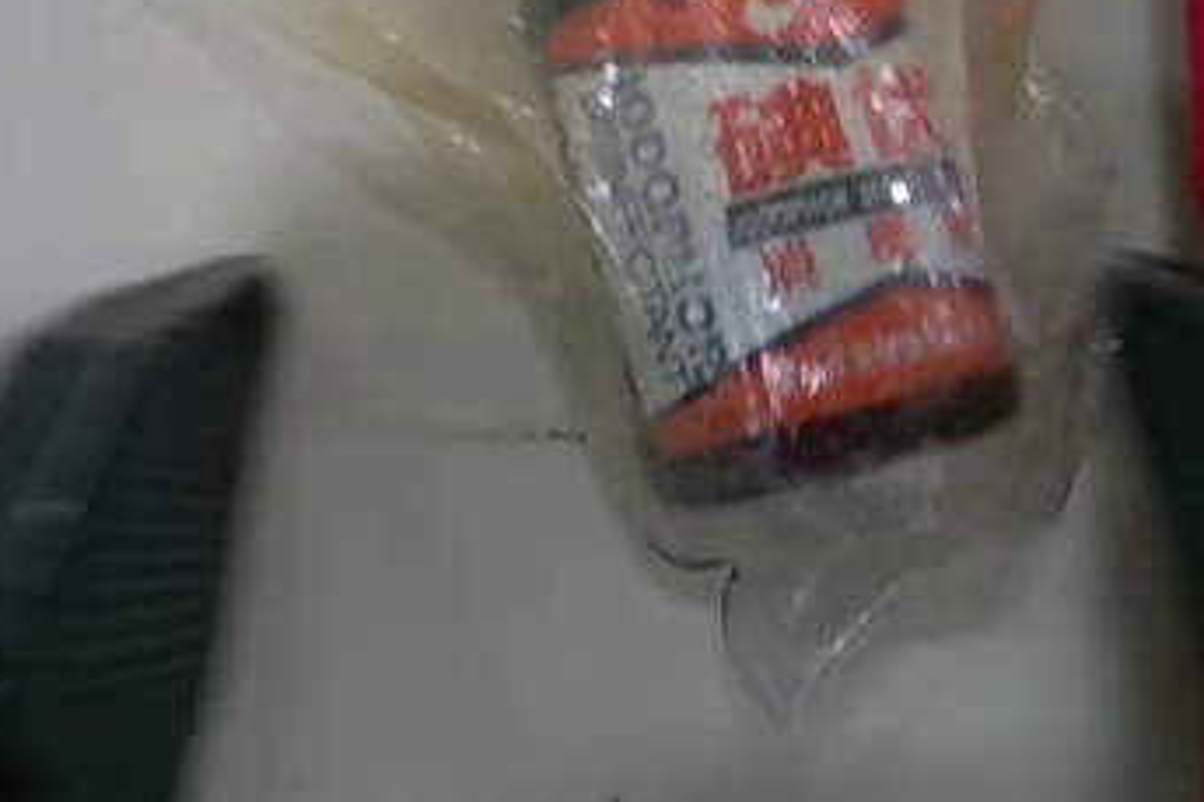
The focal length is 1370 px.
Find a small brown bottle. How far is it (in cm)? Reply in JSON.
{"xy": [782, 211], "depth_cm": 8.8}
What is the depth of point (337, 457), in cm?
9.8
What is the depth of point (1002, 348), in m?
0.090
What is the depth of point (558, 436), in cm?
10.0
